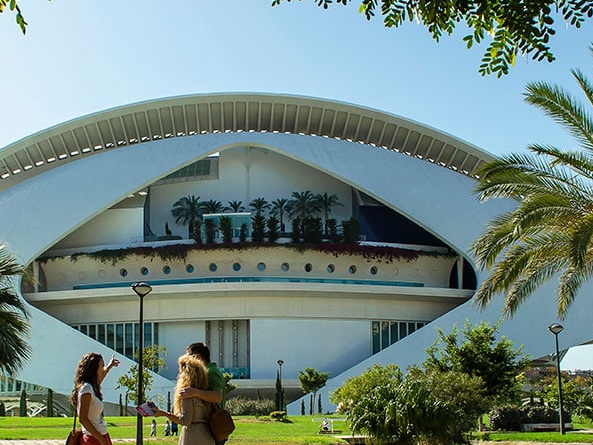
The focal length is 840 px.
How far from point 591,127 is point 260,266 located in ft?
104

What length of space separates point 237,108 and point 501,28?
1921 inches

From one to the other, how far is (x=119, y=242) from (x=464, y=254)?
19.7 metres

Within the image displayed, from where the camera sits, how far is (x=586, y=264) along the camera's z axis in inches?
628

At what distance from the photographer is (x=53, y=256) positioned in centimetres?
4750

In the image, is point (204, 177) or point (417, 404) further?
point (204, 177)

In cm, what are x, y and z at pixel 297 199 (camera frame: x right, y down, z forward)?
(2, -134, 5053)

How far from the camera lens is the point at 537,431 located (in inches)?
1114

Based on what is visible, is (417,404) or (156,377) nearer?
(417,404)

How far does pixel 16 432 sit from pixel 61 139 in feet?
97.9

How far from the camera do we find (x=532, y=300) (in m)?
46.7

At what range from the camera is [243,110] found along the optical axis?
53.2 meters

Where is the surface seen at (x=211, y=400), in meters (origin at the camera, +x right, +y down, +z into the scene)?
(-0.65, 1.36, 6.34)

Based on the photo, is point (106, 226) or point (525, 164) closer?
point (525, 164)

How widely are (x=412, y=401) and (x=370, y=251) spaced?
3070cm

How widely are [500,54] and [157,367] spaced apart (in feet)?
113

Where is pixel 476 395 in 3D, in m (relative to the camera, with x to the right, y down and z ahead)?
(4.28, 4.14, 20.32)

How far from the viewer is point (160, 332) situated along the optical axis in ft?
148

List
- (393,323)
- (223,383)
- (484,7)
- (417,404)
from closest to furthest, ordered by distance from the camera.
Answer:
(484,7)
(223,383)
(417,404)
(393,323)

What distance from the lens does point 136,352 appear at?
140 ft

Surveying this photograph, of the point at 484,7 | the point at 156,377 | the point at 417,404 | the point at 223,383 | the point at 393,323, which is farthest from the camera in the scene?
the point at 393,323

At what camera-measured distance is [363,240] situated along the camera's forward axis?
5023 cm

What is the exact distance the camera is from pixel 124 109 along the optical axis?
51338mm
